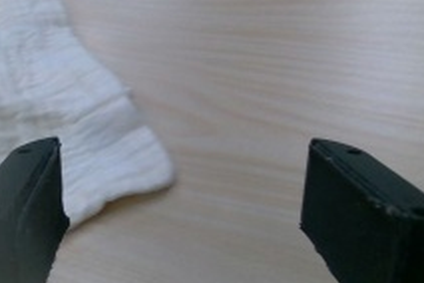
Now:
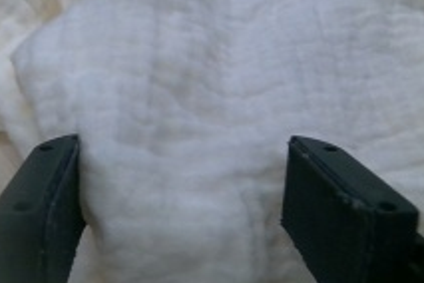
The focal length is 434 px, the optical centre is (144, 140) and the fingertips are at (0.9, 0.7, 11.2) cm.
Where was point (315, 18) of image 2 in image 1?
out of view
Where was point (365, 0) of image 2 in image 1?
[28, 26]
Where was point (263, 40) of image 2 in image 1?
out of view
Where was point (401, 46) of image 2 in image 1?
[52, 44]
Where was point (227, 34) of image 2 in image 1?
out of view
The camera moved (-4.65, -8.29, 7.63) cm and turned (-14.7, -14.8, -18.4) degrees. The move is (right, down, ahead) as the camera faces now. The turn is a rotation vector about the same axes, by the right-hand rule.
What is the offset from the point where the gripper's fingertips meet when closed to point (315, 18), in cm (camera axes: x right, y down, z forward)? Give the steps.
Same point in image 1: out of view, so can't triangulate
Estimated depth: about 13.7 cm
Right of the camera = (x - centre x) * depth / focal length = (315 - 144) * 13.7 / 434 = 5.4 cm
Down from the camera = (y - centre y) * depth / focal length = (18 - 140) * 13.7 / 434 = -3.9 cm
From the fingertips = (right, down, depth) - fingertips = (5.4, -3.9, 13.7) - (0.9, 0.7, 11.2) = (4.5, -4.6, 2.5) cm
Would the fingertips close on that exact spot? no
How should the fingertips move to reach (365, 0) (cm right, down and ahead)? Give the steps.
Same point in image 1: (28, 26)
Lens distortion: small
Corrected for the turn = (28, 26) rotated by (14.7, 14.8, 18.4) degrees = (199, -115)
Disparity in x = 199 - 365 = -166 px
Pixels from centre = 199 - 144 = 55 px
Depth = (focal length * move right - pixels from centre * move ahead) / disparity = (434 * (-4.65) - 55 * 7.63) / (-166) = (-2018.1 - 419.65) / (-166) = -2437.75 / (-166) = 14.7 cm
Right of the camera = (x - centre x) * depth / focal length = (365 - 144) * 14.7 / 434 = 7.5 cm
Down from the camera = (y - centre y) * depth / focal length = (0 - 140) * 14.7 / 434 = -4.7 cm
From the fingertips = (right, down, depth) - fingertips = (7.5, -4.7, 14.7) - (0.9, 0.7, 11.2) = (6.6, -5.4, 3.5) cm
Would the fingertips close on that exact spot? no
